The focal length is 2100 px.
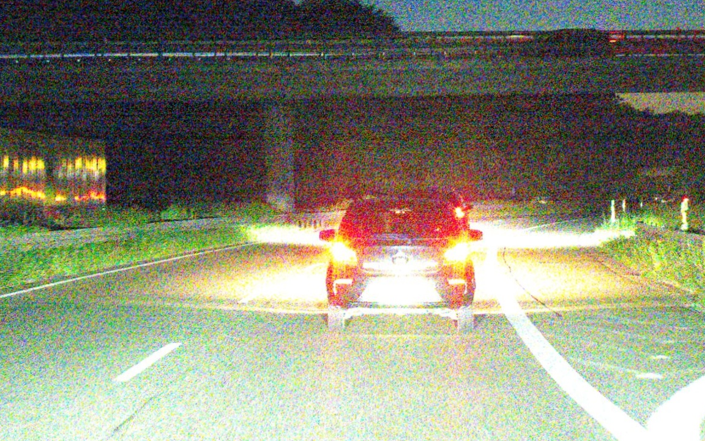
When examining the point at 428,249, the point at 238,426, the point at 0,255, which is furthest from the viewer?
the point at 0,255

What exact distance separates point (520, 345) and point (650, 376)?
3.29 meters

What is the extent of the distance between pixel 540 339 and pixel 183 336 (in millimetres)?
3652

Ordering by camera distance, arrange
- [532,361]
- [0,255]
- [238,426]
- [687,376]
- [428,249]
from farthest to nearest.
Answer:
[0,255] > [428,249] > [532,361] > [687,376] > [238,426]

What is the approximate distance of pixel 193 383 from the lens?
16.3m

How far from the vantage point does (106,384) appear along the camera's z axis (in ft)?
52.8

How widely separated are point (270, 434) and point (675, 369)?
6195 mm

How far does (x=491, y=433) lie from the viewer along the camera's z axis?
43.1 feet

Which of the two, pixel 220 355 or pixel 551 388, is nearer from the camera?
pixel 551 388

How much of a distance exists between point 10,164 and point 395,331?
45.2 meters

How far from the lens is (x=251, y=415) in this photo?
46.4 ft

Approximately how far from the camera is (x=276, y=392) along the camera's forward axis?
51.5ft

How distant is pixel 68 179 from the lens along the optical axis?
241 ft

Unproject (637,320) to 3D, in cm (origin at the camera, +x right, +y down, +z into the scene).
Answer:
(335, 117, 2463)

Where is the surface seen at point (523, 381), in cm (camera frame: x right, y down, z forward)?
(137, 128, 1678)

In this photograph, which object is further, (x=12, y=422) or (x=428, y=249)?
(x=428, y=249)

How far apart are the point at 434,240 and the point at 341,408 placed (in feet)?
23.8

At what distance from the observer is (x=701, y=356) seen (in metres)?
19.8

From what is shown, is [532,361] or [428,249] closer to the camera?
[532,361]

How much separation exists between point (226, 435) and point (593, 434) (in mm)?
2329

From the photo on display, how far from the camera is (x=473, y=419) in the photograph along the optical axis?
14.0m

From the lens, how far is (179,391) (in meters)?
15.7

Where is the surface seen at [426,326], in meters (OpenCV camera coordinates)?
(0.82, 1.17, 23.27)
